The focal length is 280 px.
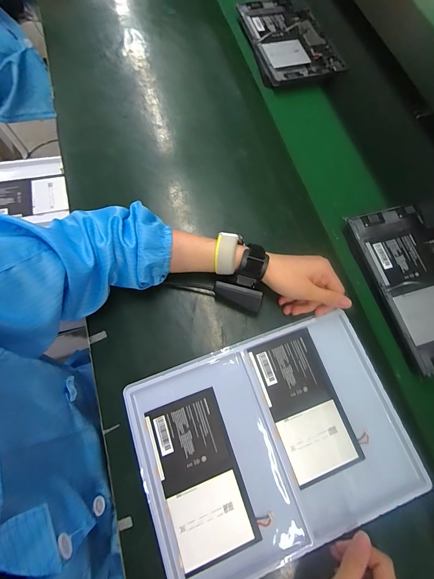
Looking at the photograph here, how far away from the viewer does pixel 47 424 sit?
29.1cm

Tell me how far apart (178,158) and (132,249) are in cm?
23.4

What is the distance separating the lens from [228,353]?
0.373 m

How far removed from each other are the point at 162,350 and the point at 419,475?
0.357m

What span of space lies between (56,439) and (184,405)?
140 mm

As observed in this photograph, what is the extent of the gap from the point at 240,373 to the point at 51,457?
0.738ft

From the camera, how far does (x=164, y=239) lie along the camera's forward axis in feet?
1.202

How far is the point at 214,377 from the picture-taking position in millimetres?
377

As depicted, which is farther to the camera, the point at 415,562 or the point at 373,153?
the point at 373,153

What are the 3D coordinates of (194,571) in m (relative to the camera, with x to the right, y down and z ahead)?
(-0.023, 0.307, 0.306)

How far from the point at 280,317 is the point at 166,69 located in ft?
1.847

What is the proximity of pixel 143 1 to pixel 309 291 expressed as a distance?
0.774 metres

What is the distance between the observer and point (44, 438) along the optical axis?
0.949 ft

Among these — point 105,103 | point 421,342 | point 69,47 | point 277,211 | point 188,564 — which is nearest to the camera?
point 188,564

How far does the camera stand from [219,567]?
0.307 meters

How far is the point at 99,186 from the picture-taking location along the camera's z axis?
0.477 metres

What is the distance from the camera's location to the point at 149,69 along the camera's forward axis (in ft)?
1.852

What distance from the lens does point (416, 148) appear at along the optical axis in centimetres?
54.4

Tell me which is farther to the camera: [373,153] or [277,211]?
[373,153]

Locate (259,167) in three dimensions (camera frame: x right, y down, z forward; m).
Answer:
(0.077, -0.215, 0.483)

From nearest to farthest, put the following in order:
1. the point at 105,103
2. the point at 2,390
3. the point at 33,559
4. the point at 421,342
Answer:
the point at 33,559 < the point at 2,390 < the point at 421,342 < the point at 105,103

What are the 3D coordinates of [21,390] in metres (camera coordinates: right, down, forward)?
(-0.175, 0.091, 0.260)
